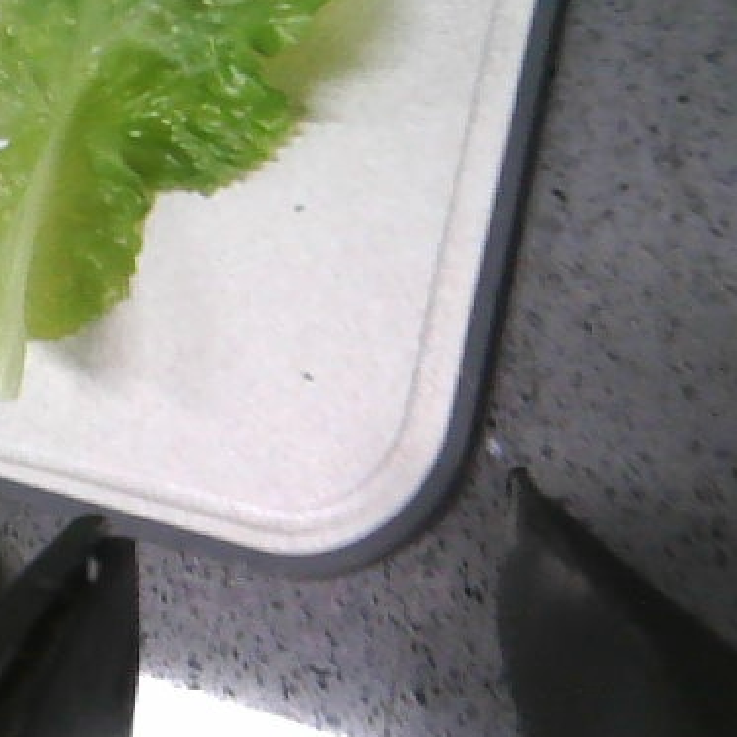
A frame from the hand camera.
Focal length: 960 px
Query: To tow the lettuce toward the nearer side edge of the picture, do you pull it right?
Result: no
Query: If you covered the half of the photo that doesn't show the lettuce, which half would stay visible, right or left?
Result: left
